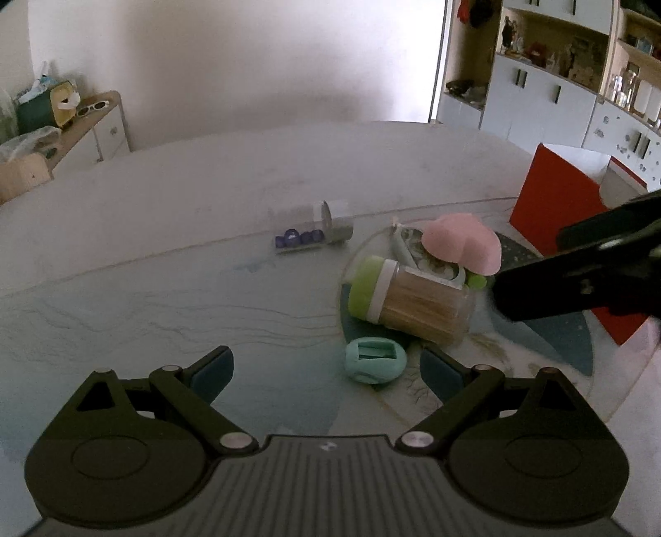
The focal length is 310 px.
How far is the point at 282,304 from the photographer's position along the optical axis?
231mm

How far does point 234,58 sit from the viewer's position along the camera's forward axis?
2.772 feet

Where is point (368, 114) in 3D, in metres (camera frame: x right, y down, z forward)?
(0.174, -0.680, 1.155)

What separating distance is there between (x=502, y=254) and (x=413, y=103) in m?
1.169

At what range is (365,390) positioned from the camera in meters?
0.184

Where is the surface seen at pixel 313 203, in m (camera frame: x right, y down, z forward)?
(-0.014, -0.081, 0.328)

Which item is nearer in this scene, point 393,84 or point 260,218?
point 260,218

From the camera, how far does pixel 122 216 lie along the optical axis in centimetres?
31.2

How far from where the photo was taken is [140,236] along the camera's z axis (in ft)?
0.934

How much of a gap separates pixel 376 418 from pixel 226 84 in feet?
3.686

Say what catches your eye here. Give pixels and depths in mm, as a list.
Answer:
- pink heart-shaped box (463, 244): 237 mm
- sideboard (83, 128): 568 mm
- toothpick jar (413, 300): 189 mm

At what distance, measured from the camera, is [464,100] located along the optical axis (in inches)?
89.91

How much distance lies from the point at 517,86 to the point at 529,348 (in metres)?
2.437

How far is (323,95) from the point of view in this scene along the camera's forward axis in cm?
104.5

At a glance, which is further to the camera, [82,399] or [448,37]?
[448,37]

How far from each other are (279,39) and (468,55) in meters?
2.343

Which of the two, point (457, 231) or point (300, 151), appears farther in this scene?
point (300, 151)

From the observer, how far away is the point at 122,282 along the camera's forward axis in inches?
9.47
